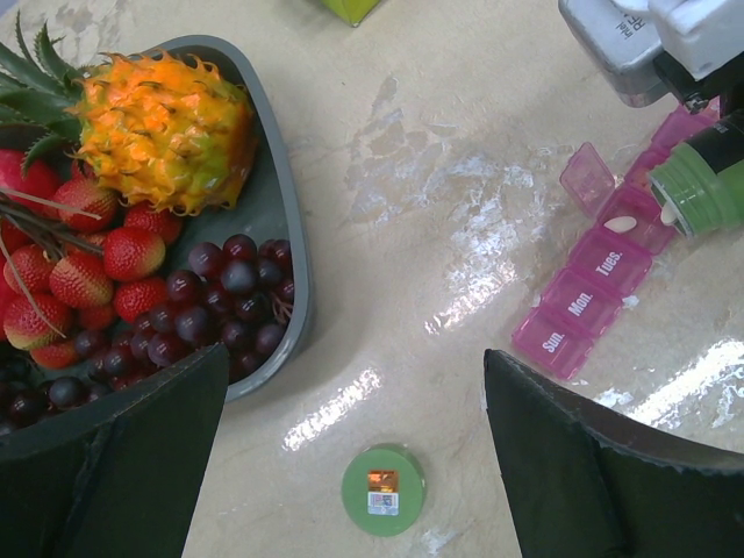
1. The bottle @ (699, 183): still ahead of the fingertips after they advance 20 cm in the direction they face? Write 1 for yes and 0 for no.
0
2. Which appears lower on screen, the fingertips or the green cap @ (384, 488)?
the green cap @ (384, 488)
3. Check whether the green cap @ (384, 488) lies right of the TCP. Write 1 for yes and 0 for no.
1
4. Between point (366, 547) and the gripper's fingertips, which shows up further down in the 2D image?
point (366, 547)
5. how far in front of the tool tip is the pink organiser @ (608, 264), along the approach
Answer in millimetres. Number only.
96
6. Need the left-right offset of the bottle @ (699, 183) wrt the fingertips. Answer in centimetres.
right 15.6
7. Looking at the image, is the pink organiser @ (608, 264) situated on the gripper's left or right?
right
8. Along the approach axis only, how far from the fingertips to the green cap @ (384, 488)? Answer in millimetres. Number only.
5
